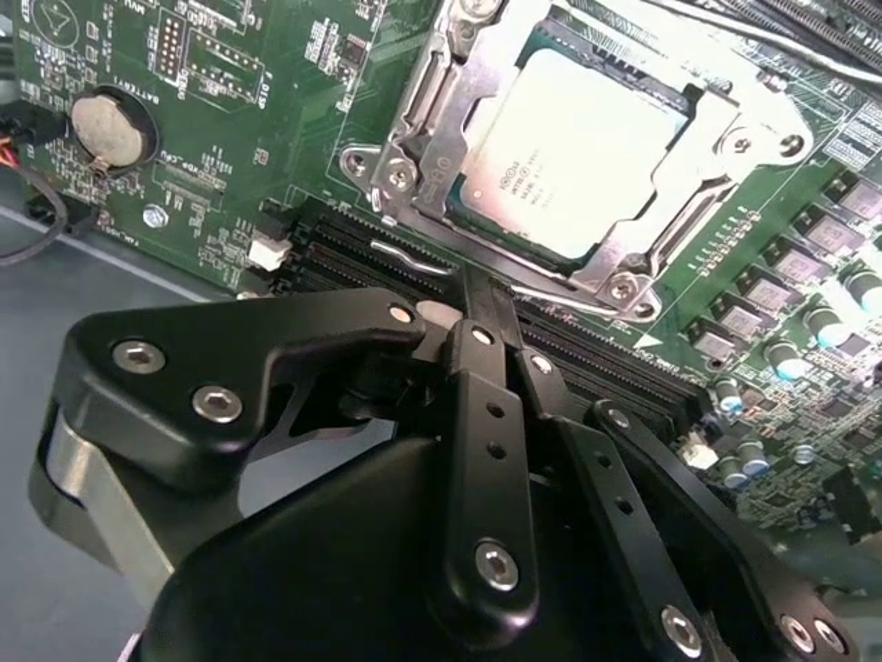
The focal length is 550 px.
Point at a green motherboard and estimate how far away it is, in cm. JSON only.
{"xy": [248, 82], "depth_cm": 14.4}
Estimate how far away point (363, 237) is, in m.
0.163
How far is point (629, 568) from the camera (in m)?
0.073
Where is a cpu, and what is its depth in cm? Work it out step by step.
Pixel: (573, 153)
Edge pixels: (525, 239), (610, 80)
Size in pixels = √((610 − 525)² + (239 − 80)²) = 180 px
Actual size ≈ 4.4 cm
Depth = focal length × actual size / size in pixels = 550 × 4.4 / 180 = 13.4 cm
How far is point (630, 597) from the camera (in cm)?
6.9
